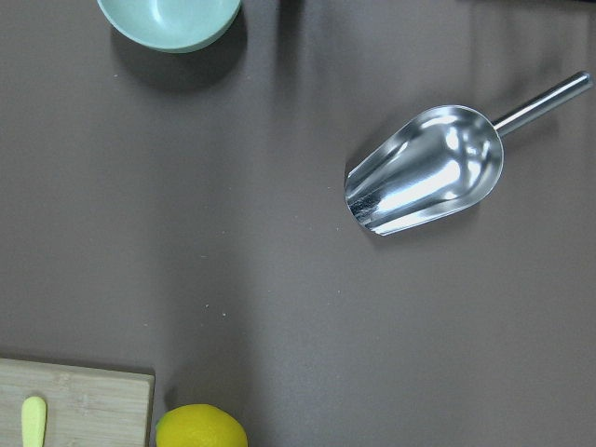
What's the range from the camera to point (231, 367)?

Estimated at 432 mm.

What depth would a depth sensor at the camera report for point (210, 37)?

Around 384 mm.

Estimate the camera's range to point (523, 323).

Somewhere near 432 mm.

